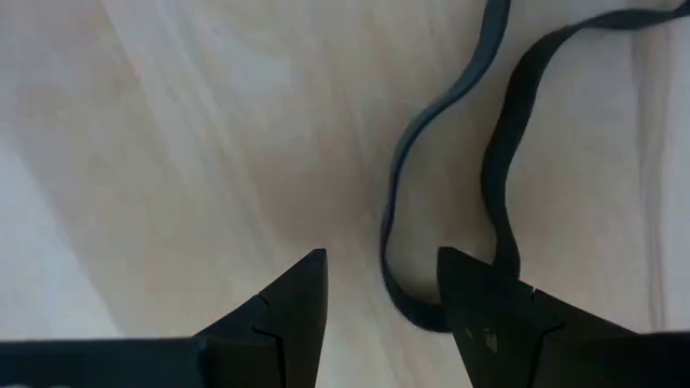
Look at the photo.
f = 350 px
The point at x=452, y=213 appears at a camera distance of 11.5 cm.
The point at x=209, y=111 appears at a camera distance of 10.8 cm.
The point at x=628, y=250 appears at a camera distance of 11.7 cm.
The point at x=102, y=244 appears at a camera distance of 12.2 cm.
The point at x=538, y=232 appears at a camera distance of 11.6 cm.
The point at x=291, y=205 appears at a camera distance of 11.6 cm.
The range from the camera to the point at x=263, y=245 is 12.0 cm.
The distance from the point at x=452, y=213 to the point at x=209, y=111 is 8.4 cm.
